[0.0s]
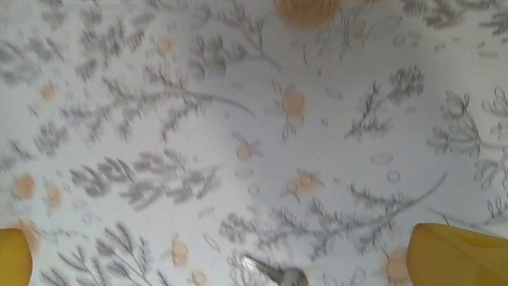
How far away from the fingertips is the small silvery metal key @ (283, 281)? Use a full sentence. Measured from the fingertips, the small silvery metal key @ (283, 281) is 154 millimeters away.
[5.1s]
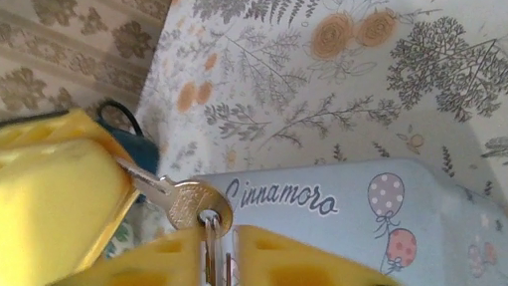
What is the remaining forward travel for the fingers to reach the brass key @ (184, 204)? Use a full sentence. The forward distance from the fingertips along the tool axis to the brass key @ (184, 204) is 8 millimeters.
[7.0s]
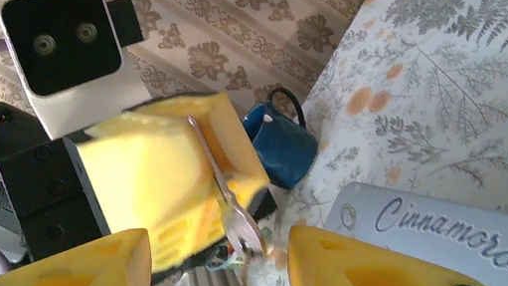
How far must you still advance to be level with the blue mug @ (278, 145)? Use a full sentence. Along where the gripper points, the separation between its tips and the blue mug @ (278, 145) is 330 millimeters.
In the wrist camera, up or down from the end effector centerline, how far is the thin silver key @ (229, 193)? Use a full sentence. The gripper's vertical error to the thin silver key @ (229, 193), expressed in its own frame, is 5 millimeters up.
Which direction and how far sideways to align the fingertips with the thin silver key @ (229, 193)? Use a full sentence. The TCP must translate sideways to align with the thin silver key @ (229, 193), by 3 millimeters right.
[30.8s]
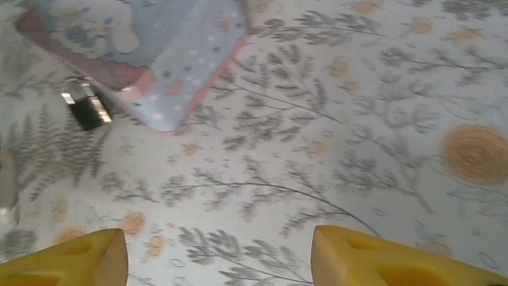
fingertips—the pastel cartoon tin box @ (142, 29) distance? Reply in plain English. Straight-line range from the fingertips to the pastel cartoon tin box @ (142, 29): 218 millimeters.
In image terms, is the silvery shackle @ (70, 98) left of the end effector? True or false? True
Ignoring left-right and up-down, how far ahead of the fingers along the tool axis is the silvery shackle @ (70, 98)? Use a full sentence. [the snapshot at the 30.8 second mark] The axial distance from the jaws to the silvery shackle @ (70, 98) is 240 millimeters.
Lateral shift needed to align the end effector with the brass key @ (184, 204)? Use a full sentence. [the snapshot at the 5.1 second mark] The left/right gap between the gripper fingers and the brass key @ (184, 204) measures 9 millimeters left.
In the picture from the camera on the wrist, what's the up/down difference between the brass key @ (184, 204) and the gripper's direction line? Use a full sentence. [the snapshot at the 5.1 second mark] Viewed through the wrist-mounted camera, the brass key @ (184, 204) is displaced vertically from the gripper's boresight by 6 millimeters up.
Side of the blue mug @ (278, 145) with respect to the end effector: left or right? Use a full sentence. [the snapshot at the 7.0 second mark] Compared with the jaws, the blue mug @ (278, 145) is off to the right.
